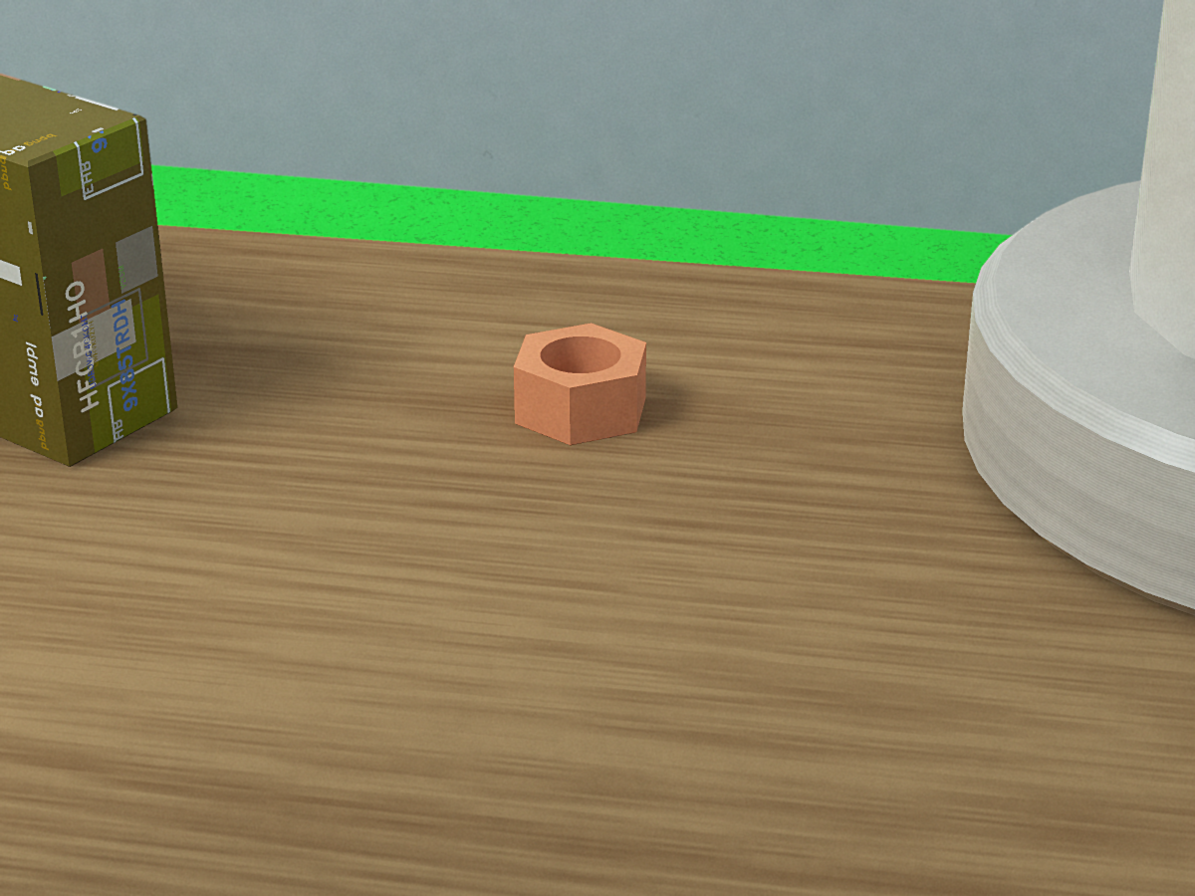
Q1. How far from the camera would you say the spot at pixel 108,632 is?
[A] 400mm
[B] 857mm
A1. A

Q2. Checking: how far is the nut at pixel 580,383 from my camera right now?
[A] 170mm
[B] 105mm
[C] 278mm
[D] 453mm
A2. D

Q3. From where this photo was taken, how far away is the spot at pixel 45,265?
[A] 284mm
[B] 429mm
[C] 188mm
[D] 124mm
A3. B

